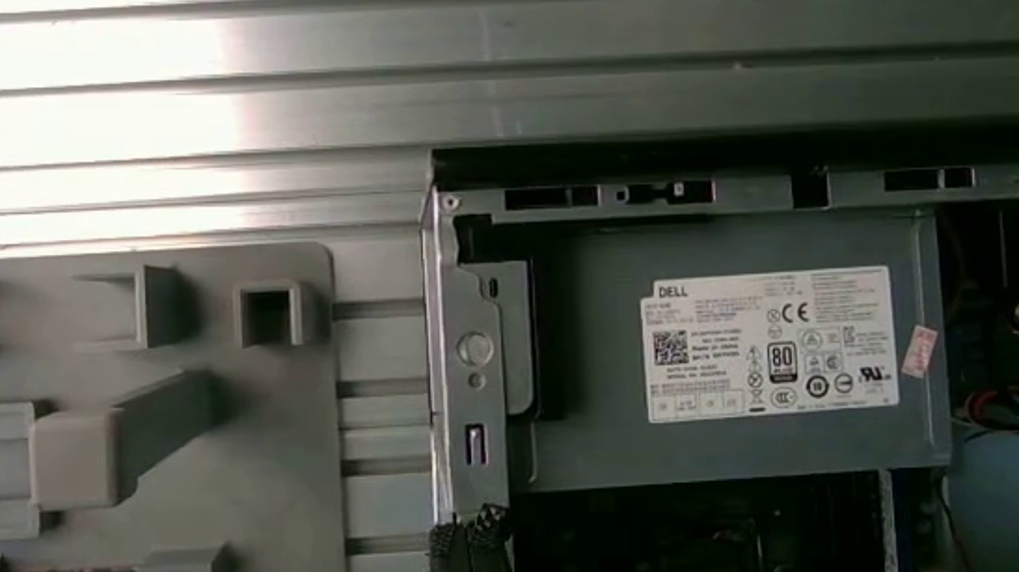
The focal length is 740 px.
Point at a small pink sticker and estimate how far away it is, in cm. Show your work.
Pixel: (917, 360)
Edge pixels: (912, 374), (927, 328)
Apparent size = √((927 - 912)² + (374 - 328)²) = 48 px
Actual size ≈ 1.5 cm
Distance = focal length × actual size / apparent size = 740 × 1.5 / 48 = 23.1 cm
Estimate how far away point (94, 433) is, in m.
0.229
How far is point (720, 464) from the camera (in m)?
0.220
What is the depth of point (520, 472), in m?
0.218
